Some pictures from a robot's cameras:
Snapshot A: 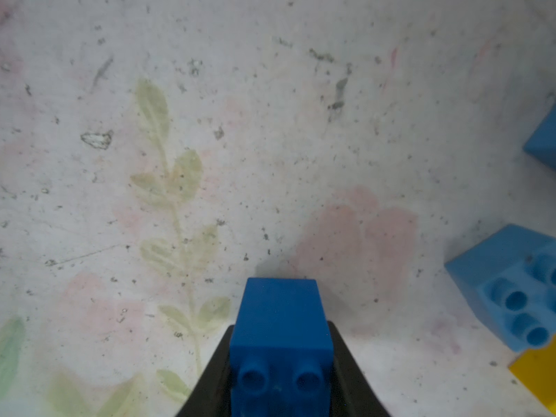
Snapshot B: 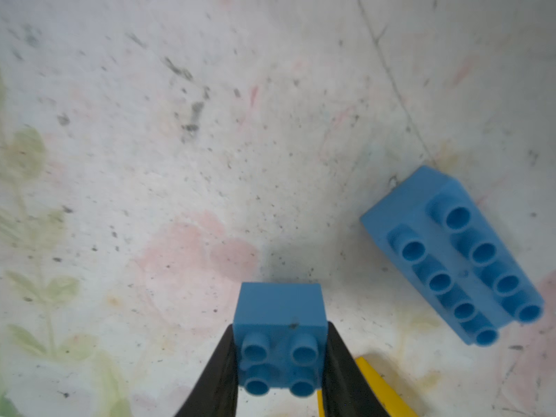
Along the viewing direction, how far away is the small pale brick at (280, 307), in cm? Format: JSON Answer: {"result_cm": 8.5}
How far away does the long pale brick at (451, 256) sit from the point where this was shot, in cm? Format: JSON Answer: {"result_cm": 8.7}
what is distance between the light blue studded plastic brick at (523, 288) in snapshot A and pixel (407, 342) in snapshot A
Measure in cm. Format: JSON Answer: {"result_cm": 5.2}
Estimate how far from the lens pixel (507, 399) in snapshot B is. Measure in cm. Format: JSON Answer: {"result_cm": 13.7}
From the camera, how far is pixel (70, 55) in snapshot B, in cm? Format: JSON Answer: {"result_cm": 8.3}
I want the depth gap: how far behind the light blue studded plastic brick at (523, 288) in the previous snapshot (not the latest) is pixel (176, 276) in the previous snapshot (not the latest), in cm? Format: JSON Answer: {"result_cm": 3.0}
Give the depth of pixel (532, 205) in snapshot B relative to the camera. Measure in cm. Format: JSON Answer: {"result_cm": 9.6}
